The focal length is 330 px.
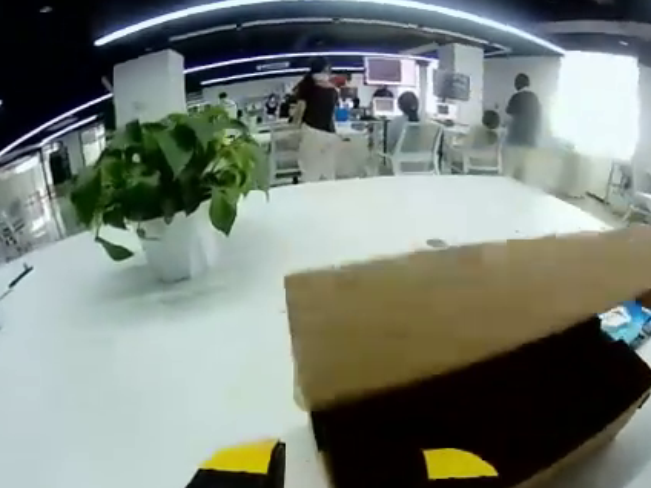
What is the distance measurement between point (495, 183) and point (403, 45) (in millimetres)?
5767

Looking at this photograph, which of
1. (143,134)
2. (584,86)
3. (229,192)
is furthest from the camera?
(584,86)

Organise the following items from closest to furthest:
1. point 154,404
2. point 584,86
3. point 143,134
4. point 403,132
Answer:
point 154,404
point 143,134
point 403,132
point 584,86

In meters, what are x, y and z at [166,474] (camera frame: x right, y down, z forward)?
(-0.152, 0.200, 0.213)

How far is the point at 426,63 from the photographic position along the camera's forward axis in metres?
5.533

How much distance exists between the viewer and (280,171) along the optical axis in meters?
3.052

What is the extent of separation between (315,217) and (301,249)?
0.176m

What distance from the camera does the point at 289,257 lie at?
0.588 metres

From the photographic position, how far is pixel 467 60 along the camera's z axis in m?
4.839

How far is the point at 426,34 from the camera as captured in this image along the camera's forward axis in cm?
465.3

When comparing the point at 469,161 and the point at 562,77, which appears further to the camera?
the point at 562,77

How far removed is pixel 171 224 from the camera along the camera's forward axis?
1.585 feet

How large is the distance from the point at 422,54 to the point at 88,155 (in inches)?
253.27

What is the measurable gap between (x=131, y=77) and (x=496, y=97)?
625.7 cm

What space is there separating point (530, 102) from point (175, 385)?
378.9cm

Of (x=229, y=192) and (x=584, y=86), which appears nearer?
(x=229, y=192)

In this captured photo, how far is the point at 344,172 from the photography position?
305.7 centimetres

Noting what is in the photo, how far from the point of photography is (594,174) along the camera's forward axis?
3.340m

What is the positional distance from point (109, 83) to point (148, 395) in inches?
241.99

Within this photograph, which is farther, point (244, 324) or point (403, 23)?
point (403, 23)

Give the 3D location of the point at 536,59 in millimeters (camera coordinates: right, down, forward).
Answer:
(3403, -3344, 3978)

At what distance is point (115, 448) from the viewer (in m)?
0.233

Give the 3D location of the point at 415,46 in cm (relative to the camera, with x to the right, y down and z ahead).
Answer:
(165.0, -400.6, 541.5)
